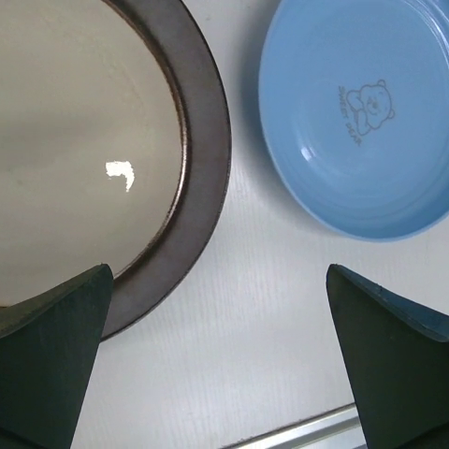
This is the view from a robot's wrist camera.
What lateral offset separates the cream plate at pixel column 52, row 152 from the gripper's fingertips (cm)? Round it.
9 to the left

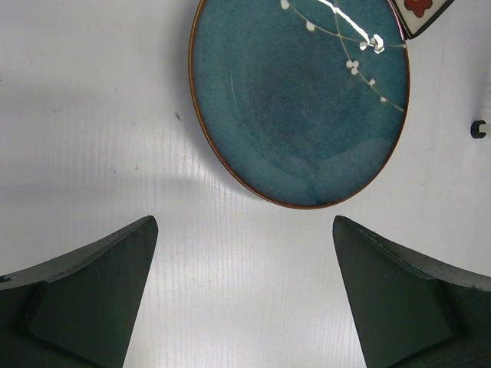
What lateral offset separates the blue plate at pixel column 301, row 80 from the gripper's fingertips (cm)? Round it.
5 to the right

